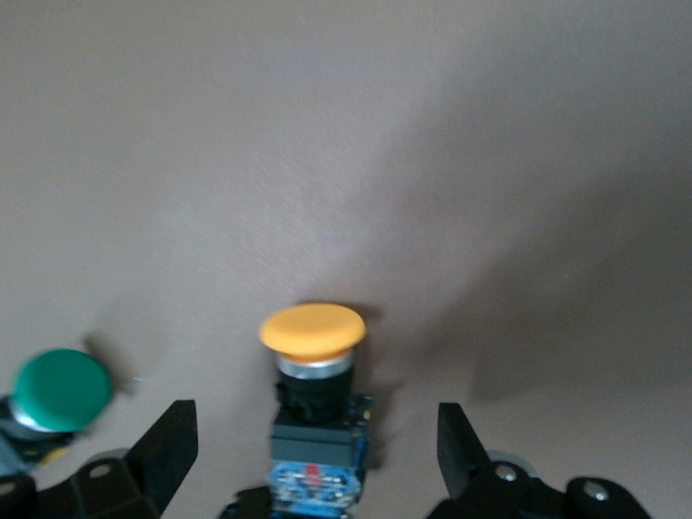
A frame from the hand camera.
[INFO] the yellow button at [310, 332] real-world length: 3.8 centimeters
